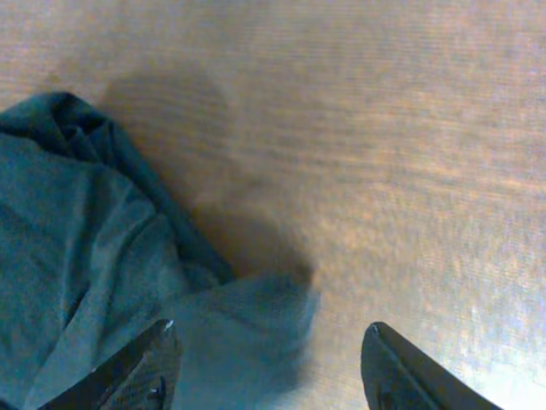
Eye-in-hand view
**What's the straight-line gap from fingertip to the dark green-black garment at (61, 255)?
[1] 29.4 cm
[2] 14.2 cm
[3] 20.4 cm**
2

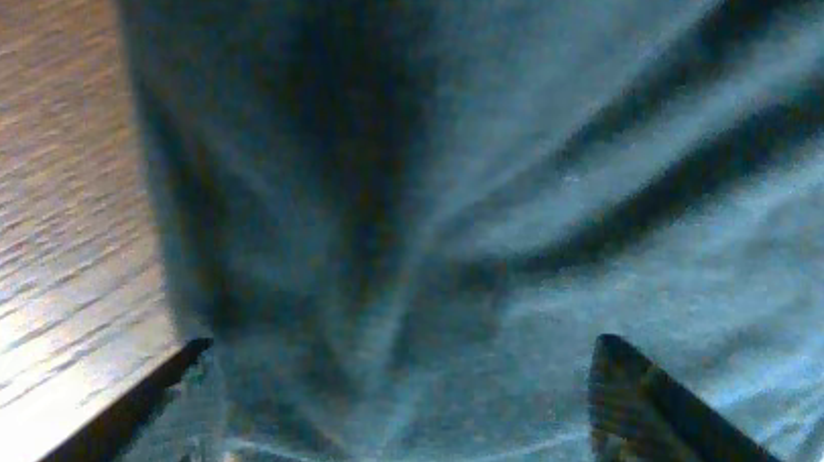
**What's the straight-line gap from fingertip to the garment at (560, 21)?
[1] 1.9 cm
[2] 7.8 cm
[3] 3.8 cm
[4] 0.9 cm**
2

